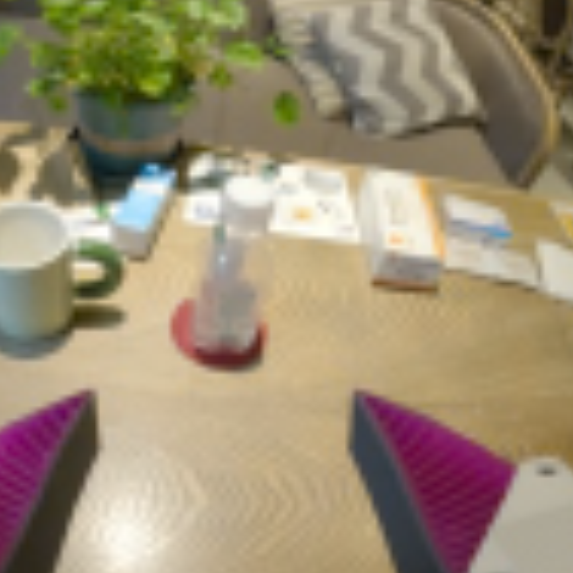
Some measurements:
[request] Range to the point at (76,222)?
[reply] 53.8 centimeters
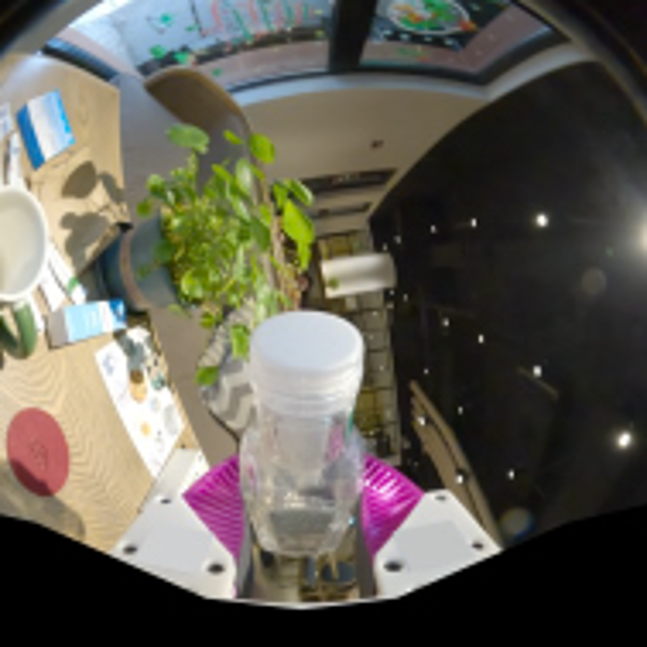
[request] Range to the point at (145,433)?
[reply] 36.6 centimeters
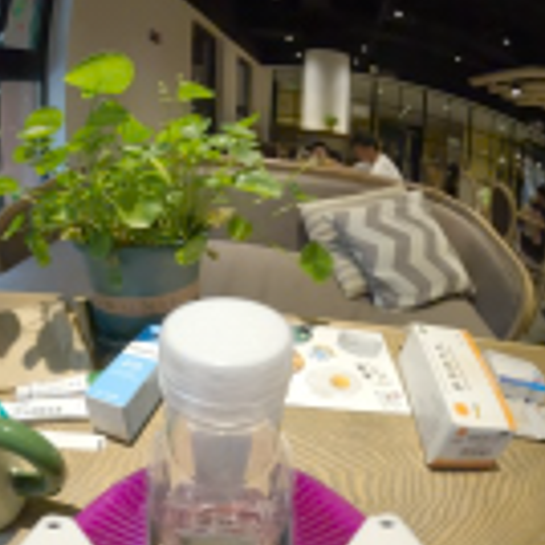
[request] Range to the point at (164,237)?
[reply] 31.8 centimeters
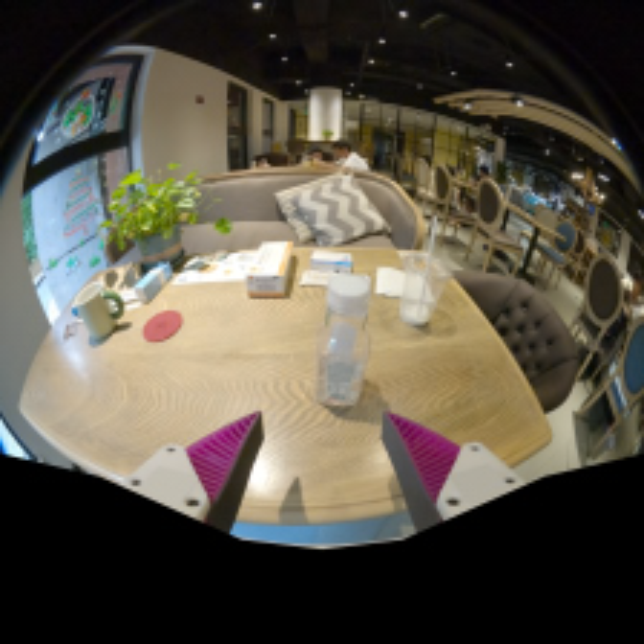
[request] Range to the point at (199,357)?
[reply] 35.8 centimeters
